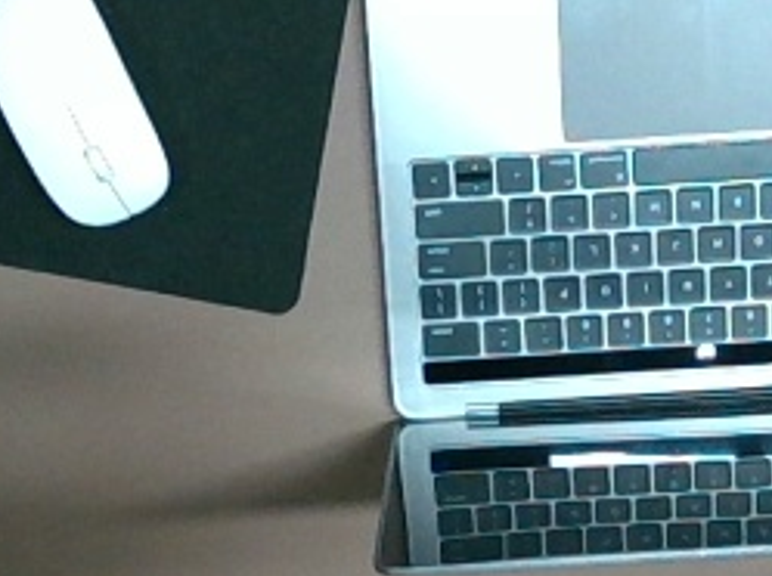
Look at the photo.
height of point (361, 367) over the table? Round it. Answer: It's 0 centimeters up.
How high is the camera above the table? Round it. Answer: It's 55 centimeters up.
